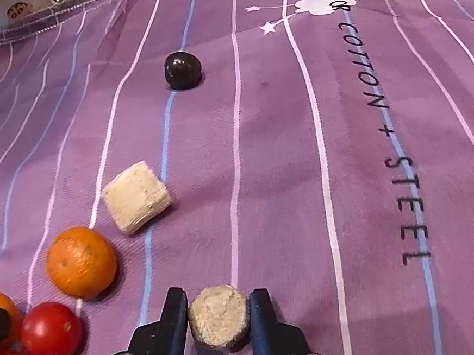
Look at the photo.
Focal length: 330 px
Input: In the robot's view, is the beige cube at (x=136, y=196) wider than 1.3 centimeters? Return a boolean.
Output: True
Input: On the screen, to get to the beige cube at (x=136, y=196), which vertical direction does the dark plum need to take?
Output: down
